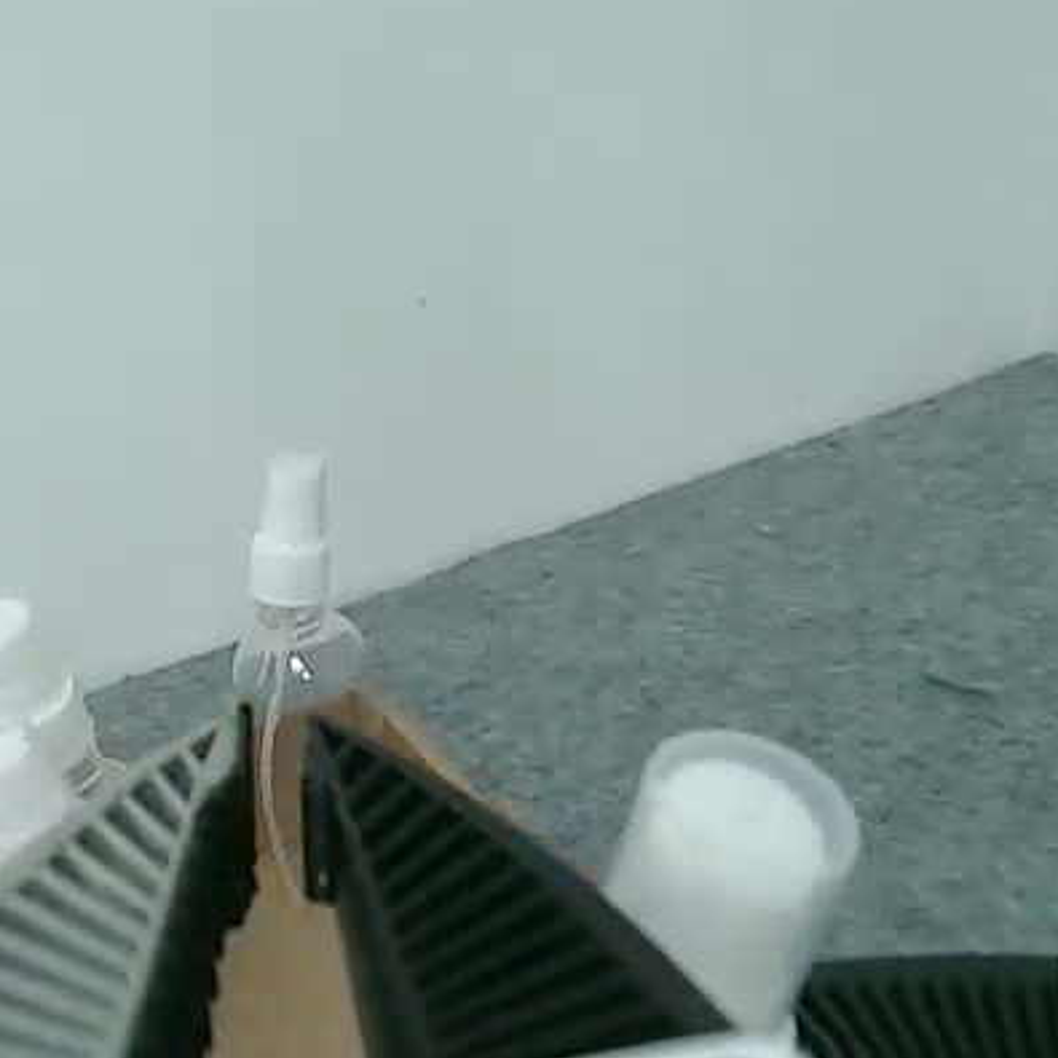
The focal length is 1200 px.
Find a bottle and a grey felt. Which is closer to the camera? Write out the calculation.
Bottle: at (304, 649), depth: about 35.6 cm
Grey felt: at (962, 595), depth: about 51.5 cm
Comparison: 35.6 < 51.5
Closer to the camera: bottle
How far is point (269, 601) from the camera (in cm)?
34.5
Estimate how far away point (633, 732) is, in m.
0.455
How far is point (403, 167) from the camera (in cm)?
51.9
